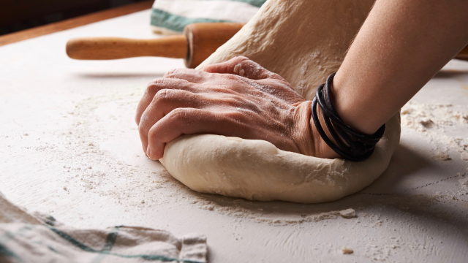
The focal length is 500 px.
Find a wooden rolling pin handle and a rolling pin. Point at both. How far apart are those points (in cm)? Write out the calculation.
Wooden rolling pin handle: at (126, 47), depth: about 57.7 cm
Rolling pin: at (161, 46), depth: about 59.3 cm
Gap in the image plane: about 3.8 cm
Depth gap = 59.3 - 57.7 = 1.6 cm
Distance = sqrt(gap in the image plane^2 + depth gap^2) = sqrt(3.8^2 + 1.6^2) = 4.1 cm
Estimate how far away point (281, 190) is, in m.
0.34
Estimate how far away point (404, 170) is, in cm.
38.7
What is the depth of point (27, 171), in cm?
36.2
